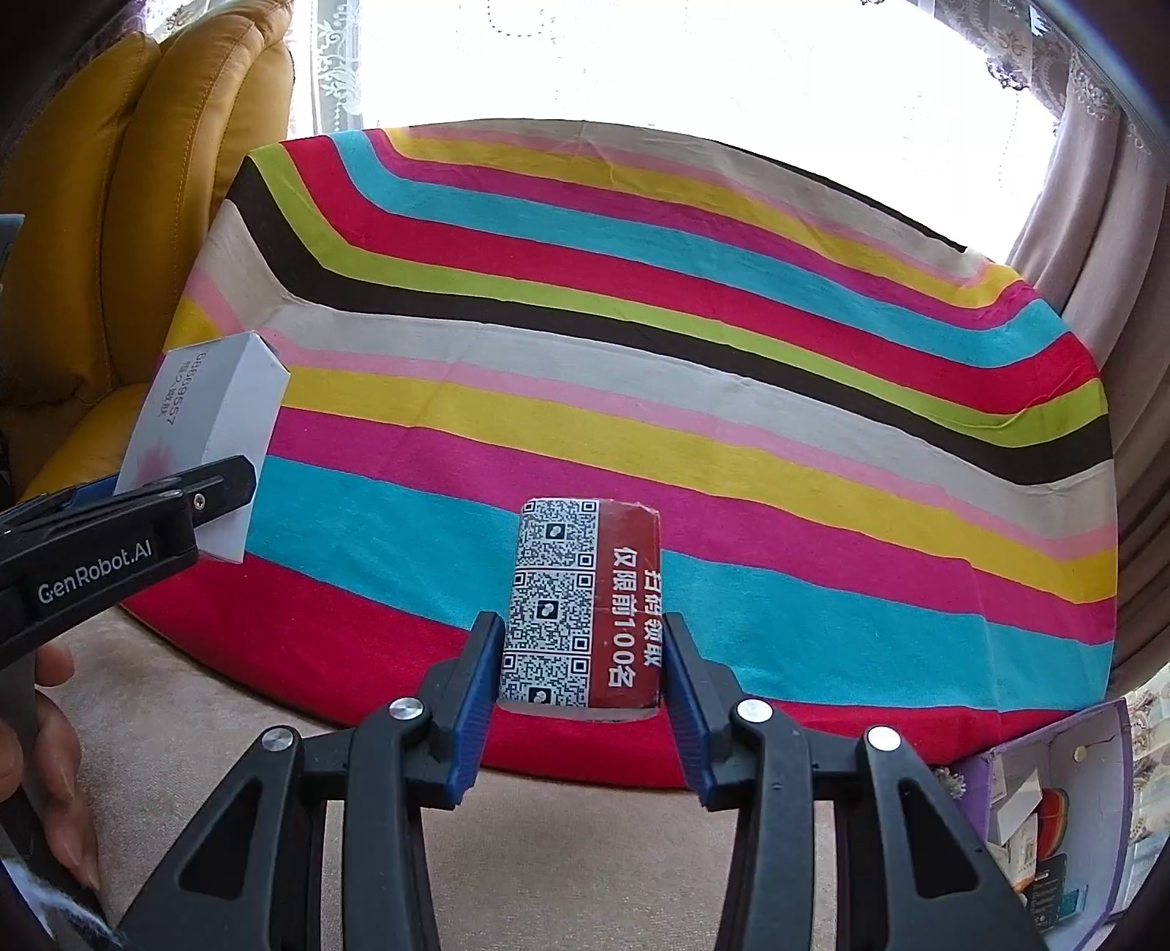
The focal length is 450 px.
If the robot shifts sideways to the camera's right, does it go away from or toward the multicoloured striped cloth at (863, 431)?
toward
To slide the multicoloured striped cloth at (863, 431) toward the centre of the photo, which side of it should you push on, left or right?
right
